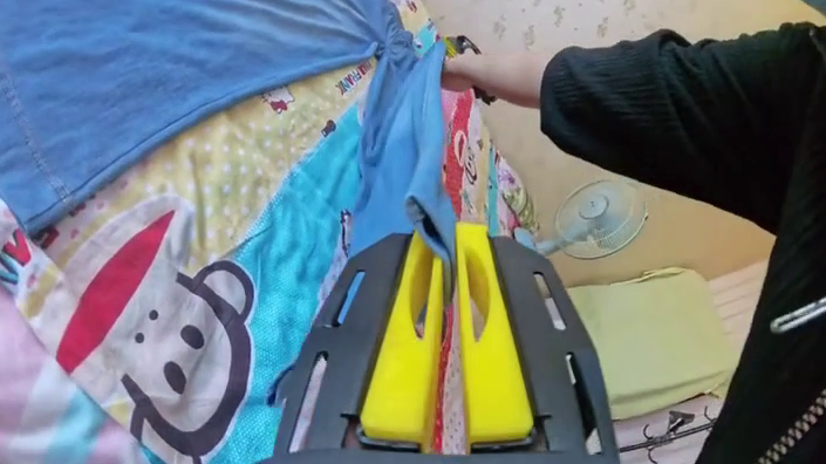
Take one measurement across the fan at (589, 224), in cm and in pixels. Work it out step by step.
Physical size ~ 32.4 cm
Opposite edges: (576, 191), (602, 256)
Size in the image = sqrt((602 - 576)**2 + (256 - 191)**2) = 70 px
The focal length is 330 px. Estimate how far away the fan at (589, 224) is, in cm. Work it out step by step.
Depth = focal length * physical size / size in the image = 330 * 32.4 / 70 = 152.7 cm
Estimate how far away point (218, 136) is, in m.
0.295
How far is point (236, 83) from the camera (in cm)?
33.2
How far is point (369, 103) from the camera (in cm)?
59.8
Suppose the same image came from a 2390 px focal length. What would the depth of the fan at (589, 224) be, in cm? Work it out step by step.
Depth = focal length * physical size / size in the image = 2390 * 32.4 / 70 = 1106.2 cm
